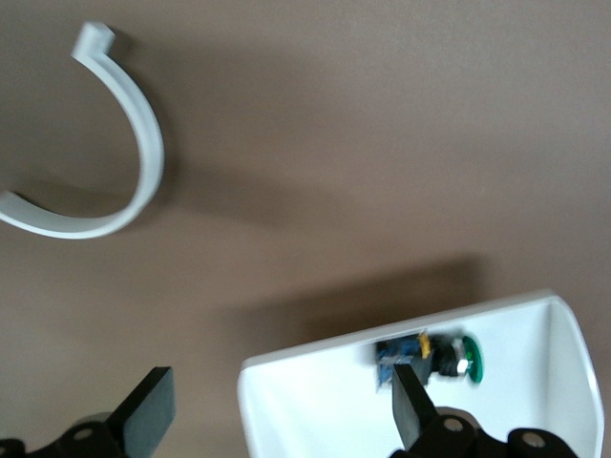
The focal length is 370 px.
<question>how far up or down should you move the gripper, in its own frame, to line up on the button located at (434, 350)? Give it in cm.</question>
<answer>It's 4.3cm down.</answer>
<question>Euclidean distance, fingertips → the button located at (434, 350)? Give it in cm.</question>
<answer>My estimate: 17.5cm.</answer>
